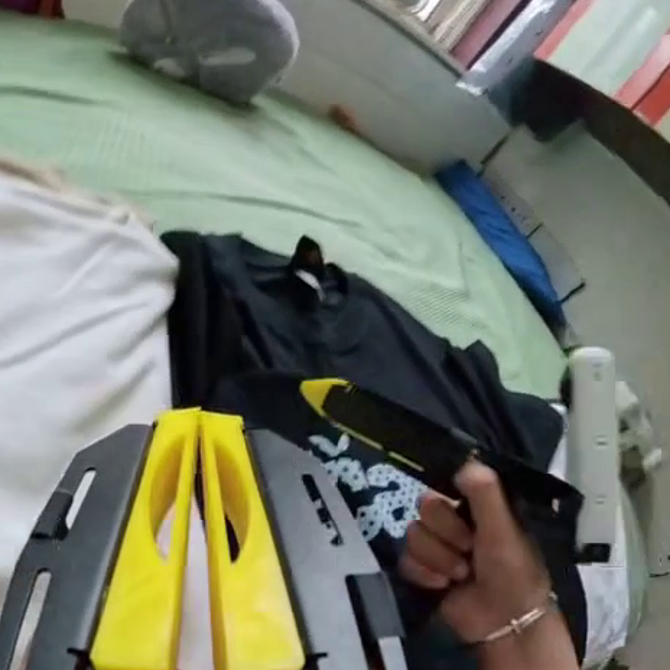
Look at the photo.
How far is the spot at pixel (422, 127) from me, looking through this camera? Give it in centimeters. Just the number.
161.5

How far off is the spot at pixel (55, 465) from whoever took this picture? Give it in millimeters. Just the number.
134

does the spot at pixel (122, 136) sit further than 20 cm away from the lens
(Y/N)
Y

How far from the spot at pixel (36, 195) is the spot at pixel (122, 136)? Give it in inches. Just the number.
15.5

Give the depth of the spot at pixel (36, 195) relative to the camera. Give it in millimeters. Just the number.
207

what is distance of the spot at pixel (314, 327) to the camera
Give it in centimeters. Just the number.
43.7

